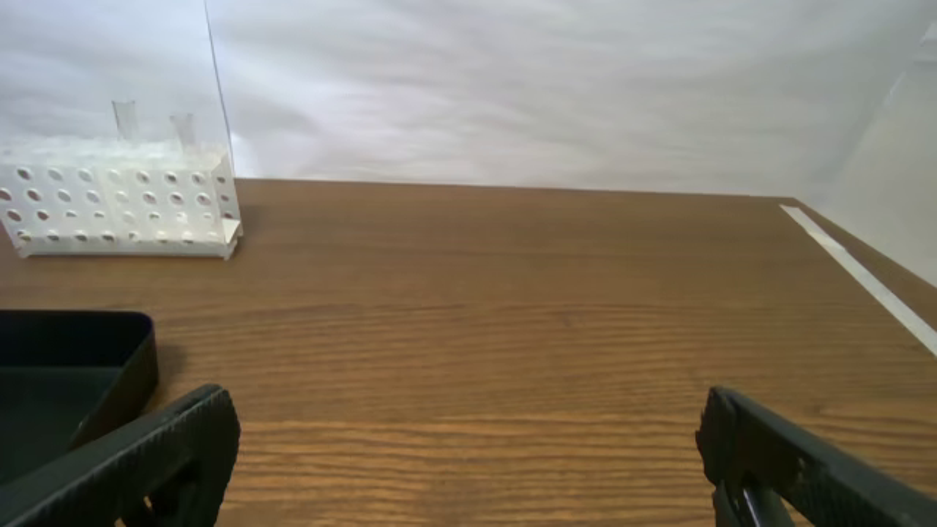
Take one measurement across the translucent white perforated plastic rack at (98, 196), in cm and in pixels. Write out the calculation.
Real span ≈ 9.9 cm
Opposite edges: (120, 254), (121, 143)
Apparent span = √((121 - 120)² + (254 - 143)²) = 111 px
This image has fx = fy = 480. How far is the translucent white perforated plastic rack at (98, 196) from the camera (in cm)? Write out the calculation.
Distance from the camera = focal length · real span / apparent span = 480 · 9.9 / 111 = 42.8 cm
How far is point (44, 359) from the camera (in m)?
0.31
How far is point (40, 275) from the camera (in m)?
0.40
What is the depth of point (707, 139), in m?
0.64
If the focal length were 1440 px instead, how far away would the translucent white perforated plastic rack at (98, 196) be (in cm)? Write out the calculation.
Distance from the camera = focal length · real span / apparent span = 1440 · 9.9 / 111 = 128.4 cm
